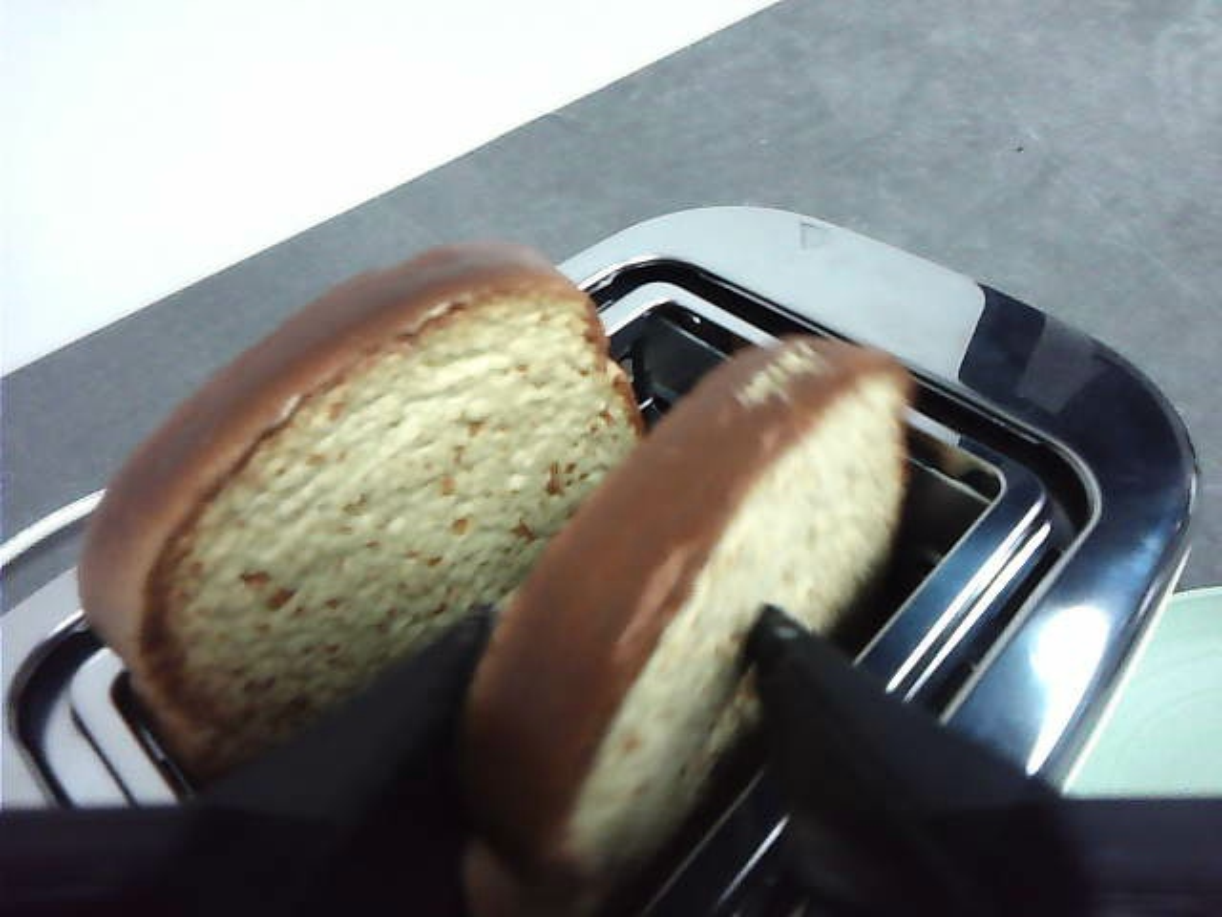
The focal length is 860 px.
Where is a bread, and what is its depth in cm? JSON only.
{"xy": [367, 478], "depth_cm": 14.8}
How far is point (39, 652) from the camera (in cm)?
15.8
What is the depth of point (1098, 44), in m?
0.705
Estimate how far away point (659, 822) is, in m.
0.114
